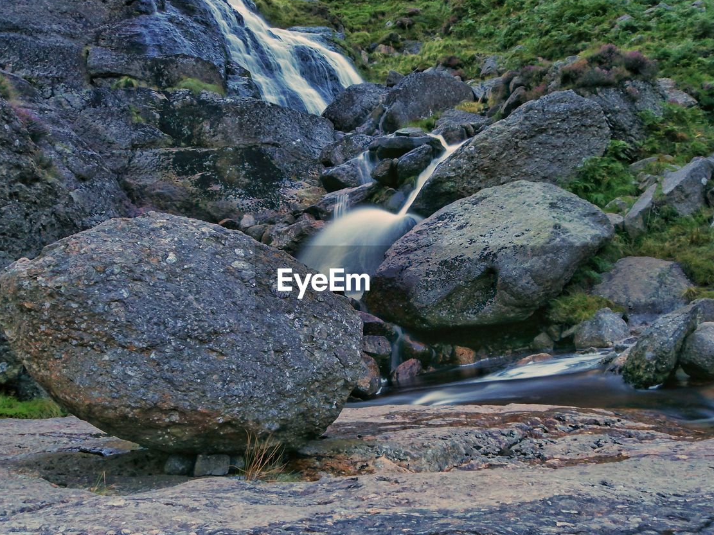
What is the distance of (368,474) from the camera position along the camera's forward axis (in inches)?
181

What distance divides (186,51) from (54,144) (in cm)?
1172

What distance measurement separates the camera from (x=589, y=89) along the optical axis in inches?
663

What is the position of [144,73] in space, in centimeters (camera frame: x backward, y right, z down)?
(-2194, -739, -677)

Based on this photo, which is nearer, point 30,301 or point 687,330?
point 30,301

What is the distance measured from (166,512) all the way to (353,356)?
2.40 metres

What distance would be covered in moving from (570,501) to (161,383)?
9.33ft

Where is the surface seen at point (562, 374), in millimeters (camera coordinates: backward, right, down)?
(-9318, 3152, 1635)

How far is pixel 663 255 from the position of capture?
41.7 feet

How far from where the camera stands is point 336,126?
24406mm

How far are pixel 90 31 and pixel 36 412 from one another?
1931 cm

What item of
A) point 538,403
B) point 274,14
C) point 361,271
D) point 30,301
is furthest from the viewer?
point 274,14

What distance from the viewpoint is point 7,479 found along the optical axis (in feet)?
13.8

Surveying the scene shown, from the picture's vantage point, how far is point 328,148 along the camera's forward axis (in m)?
21.0

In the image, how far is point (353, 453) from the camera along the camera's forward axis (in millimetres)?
5104

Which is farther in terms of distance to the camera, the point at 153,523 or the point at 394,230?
the point at 394,230

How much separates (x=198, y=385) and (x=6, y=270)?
1.81 meters

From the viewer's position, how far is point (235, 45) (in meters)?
28.0

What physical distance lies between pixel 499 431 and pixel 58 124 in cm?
1468

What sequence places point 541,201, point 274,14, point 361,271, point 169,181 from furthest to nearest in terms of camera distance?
point 274,14
point 169,181
point 361,271
point 541,201

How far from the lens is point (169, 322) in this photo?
457 cm

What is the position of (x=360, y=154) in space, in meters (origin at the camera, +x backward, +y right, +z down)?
(-19.86, 0.13, -3.62)

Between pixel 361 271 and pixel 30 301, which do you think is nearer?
pixel 30 301
